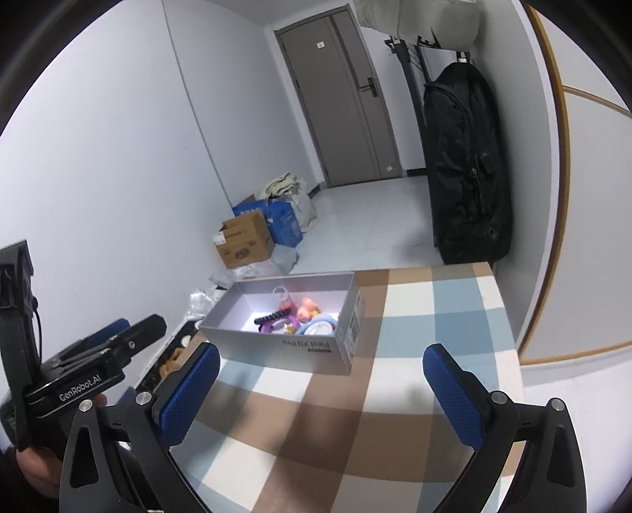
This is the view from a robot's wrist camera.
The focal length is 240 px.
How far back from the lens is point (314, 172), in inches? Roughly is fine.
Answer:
98
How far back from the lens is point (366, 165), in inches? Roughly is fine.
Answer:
90
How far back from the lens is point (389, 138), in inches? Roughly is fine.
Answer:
80
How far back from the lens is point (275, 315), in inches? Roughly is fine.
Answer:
12
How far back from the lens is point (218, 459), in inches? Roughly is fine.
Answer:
7
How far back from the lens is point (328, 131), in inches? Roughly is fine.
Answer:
86
